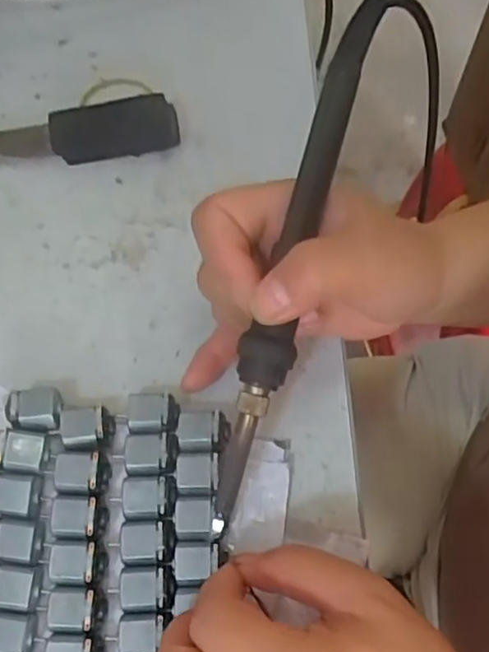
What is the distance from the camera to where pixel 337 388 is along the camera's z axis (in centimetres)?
29.6

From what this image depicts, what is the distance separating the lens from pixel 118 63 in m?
0.383

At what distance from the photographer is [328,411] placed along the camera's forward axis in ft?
0.957

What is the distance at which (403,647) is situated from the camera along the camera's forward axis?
7.36 inches

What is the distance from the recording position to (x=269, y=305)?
0.759 ft

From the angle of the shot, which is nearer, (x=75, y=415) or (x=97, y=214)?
(x=75, y=415)

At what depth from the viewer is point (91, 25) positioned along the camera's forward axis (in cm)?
38.2

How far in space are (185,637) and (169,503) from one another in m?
0.069

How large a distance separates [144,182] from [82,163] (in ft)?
0.111

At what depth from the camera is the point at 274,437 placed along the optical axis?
0.287 meters

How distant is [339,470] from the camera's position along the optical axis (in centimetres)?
28.0

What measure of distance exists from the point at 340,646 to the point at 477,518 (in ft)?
0.641

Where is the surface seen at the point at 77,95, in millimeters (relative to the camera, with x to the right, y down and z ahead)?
(-88, -116, 375)

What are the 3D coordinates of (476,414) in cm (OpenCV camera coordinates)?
(15.9, 6.3, 41.0)

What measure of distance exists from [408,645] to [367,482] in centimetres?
21.0

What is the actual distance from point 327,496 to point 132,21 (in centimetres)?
28.0

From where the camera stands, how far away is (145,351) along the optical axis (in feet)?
1.012

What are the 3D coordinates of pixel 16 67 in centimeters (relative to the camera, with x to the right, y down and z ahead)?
(-12.1, -13.0, 38.0)

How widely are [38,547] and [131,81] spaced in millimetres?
251
